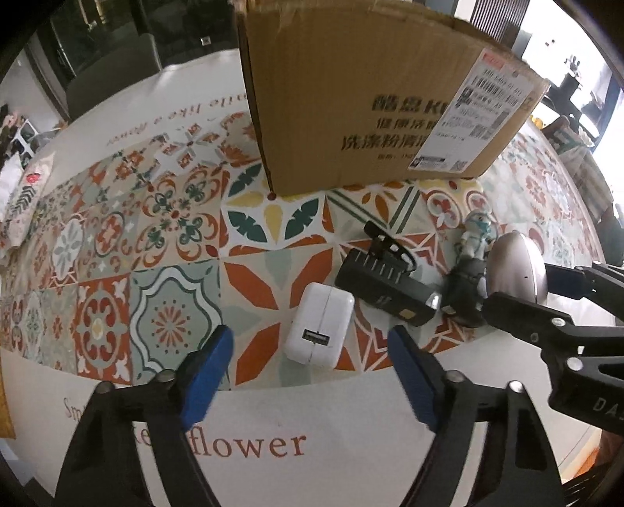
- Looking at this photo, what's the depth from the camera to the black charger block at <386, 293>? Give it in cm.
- 14.6 centimeters
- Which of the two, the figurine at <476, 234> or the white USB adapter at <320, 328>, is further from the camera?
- the figurine
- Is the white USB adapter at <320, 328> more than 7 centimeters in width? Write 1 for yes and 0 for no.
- 0
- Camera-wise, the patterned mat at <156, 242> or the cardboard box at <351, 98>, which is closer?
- the cardboard box
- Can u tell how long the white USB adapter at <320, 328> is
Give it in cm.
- 4.3 centimeters
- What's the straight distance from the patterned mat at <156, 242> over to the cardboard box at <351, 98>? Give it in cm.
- 19.1 centimeters
